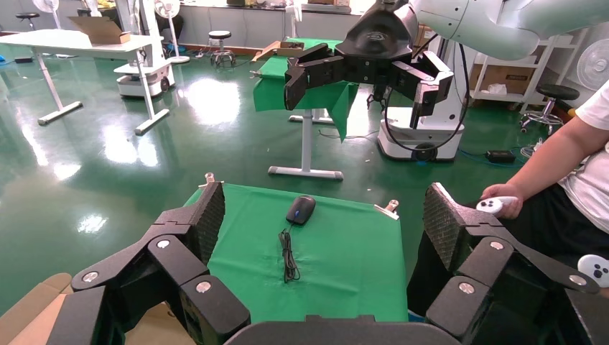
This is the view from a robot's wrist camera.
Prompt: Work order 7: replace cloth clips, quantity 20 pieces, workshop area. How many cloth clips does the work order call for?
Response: 20 pieces

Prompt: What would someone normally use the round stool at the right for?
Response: Sitting on

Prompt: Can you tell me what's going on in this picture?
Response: Black robot grippers are seen in a workshop with a shiny green floor, above a green-covered surface holding a computer mouse, while a person sits at the right holding white controllers.

Prompt: I want to know how far the spot at pixel [294, 272] is from the camera.
Response: 0.720 m.

Prompt: How far away does the spot at pixel [188, 46] sit from the point where this was shot?
Response: 4.619 m.

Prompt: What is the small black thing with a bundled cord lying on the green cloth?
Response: A computer mouse

Prompt: Are the camera and the mouse seen at [301, 209] less than 2 m apart?
Response: Yes.

